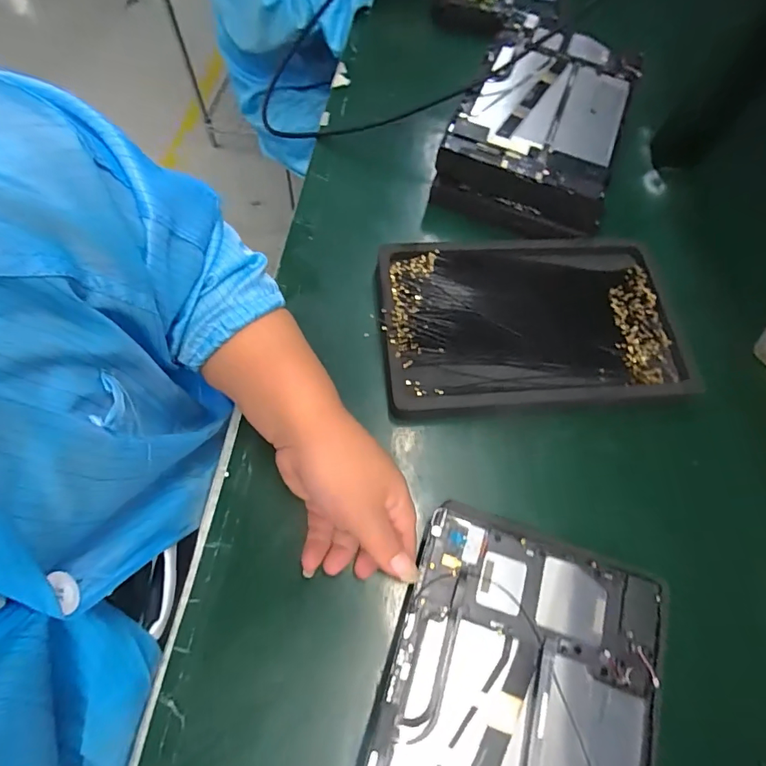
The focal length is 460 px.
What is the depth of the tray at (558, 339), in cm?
38.7
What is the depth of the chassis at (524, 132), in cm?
45.9
